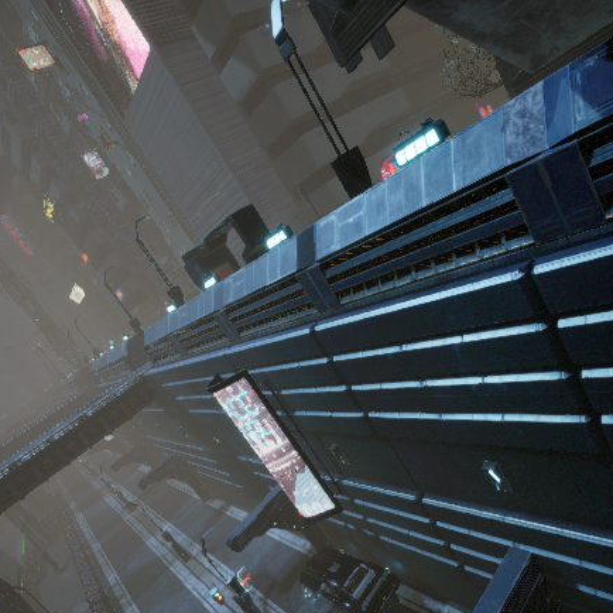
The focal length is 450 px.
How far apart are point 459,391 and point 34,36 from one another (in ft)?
159

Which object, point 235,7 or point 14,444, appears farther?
point 14,444

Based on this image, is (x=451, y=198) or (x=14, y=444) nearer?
(x=451, y=198)

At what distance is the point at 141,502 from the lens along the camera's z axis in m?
44.3

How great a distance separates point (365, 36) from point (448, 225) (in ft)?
17.6

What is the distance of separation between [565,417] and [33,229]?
8442cm

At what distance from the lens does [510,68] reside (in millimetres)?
14852

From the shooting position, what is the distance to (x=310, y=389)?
13.7 m

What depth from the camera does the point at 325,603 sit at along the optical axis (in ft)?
61.2

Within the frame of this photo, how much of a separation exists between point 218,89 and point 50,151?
2818cm

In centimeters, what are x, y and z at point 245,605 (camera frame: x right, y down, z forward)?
(-268, 1308, 1842)

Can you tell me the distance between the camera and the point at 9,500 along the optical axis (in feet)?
76.4

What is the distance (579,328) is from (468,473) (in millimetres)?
5567

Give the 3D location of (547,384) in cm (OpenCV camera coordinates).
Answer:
(410, 136, 741)

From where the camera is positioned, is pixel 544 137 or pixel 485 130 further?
pixel 485 130

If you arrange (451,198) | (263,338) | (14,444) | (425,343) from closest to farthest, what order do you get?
(451,198), (425,343), (263,338), (14,444)

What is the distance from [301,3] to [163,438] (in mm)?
32942

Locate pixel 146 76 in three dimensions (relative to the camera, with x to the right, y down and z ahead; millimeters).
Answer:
(-10023, -14191, 30967)

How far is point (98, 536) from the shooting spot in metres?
42.6

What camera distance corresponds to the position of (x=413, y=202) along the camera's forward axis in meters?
8.29

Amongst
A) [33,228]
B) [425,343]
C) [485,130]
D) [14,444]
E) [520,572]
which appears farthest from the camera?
[33,228]

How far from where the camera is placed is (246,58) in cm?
2836

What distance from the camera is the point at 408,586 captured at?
17.0 metres
